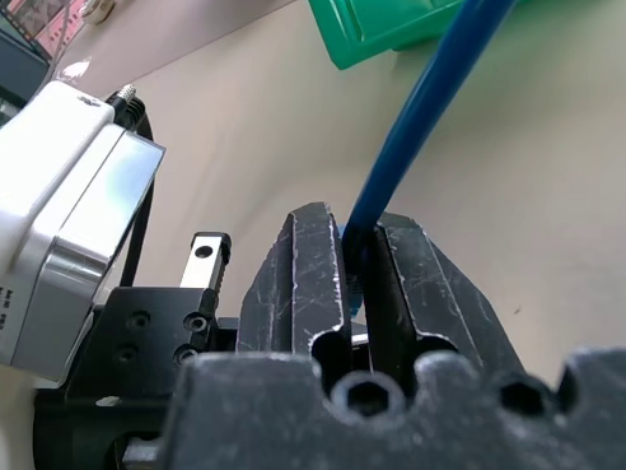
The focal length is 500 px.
[INFO] depth to the spot at pixel (x=224, y=43): 410 mm
[INFO] more remote of the spot at pixel (x=625, y=315) and the spot at pixel (x=127, y=161): the spot at pixel (x=625, y=315)
[INFO] measured depth of the spot at pixel (x=564, y=447): 46 mm
